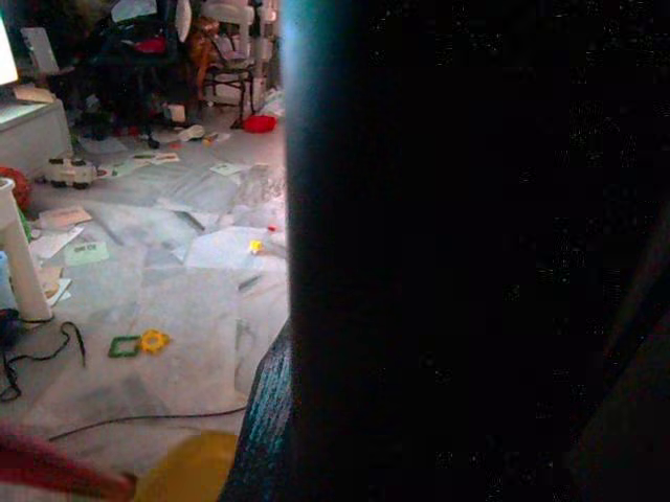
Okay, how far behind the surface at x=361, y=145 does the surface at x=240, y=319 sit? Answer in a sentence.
Measured from the camera, the surface at x=240, y=319 sits behind the surface at x=361, y=145 by 115.4 centimetres.
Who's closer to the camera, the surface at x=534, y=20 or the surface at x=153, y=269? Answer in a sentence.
Comparing the surface at x=534, y=20 with the surface at x=153, y=269, the nearer to the camera is the surface at x=534, y=20.
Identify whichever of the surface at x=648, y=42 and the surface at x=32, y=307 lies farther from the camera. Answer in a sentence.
Of the surface at x=648, y=42 and the surface at x=32, y=307, the one farther from the camera is the surface at x=32, y=307.
